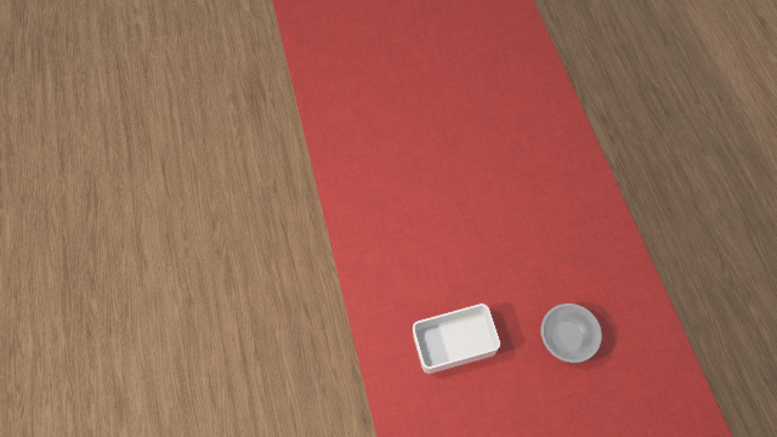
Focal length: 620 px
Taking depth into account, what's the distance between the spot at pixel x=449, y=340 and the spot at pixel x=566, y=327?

Around 0.22 metres

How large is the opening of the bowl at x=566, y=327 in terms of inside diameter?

Around 0.10 metres

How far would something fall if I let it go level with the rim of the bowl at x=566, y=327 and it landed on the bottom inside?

Around 0.04 metres

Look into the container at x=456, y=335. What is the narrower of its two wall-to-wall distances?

Around 0.08 metres

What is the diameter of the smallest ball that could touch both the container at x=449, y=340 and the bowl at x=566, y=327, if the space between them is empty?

Around 0.08 metres

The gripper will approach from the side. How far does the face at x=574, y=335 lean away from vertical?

Around 89 deg

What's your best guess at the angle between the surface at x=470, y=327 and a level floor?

Around 0 deg

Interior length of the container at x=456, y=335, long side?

Around 0.14 metres

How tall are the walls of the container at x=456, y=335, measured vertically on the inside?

Around 0.06 metres

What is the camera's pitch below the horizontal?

Around 67 deg

